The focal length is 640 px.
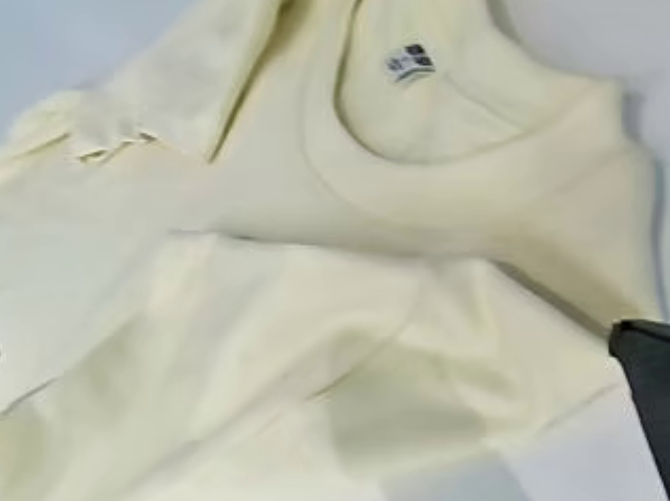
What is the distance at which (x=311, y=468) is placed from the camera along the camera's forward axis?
0.17 m

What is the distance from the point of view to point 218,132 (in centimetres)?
29.9

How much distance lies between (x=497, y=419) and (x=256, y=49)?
0.22m

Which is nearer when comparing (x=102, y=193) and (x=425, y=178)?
(x=425, y=178)

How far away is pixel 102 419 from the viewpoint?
0.801ft

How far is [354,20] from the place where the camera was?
0.27 meters

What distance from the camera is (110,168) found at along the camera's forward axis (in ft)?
1.22

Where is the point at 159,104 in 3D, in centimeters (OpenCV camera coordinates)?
(-9.3, -7.7, 35.5)

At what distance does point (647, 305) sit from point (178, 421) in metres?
0.15

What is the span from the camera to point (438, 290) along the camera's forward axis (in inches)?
6.41

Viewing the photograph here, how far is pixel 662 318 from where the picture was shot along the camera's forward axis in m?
0.14

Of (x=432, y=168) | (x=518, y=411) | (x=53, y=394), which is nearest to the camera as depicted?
(x=518, y=411)

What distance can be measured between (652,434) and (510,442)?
0.06m

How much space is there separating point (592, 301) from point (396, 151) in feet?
0.30

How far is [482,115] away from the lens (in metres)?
0.20

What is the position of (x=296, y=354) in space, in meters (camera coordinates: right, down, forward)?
(-0.011, 0.031, 0.188)

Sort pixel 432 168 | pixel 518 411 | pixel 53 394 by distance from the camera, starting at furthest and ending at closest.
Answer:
pixel 53 394 > pixel 432 168 > pixel 518 411

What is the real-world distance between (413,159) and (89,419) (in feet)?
0.53

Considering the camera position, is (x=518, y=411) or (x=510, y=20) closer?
(x=518, y=411)

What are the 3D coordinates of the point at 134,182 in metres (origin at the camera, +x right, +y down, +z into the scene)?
(-0.104, -0.034, 0.341)

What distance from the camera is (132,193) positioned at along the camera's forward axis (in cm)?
33.7

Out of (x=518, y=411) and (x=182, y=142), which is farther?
(x=182, y=142)

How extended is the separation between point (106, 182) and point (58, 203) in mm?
52
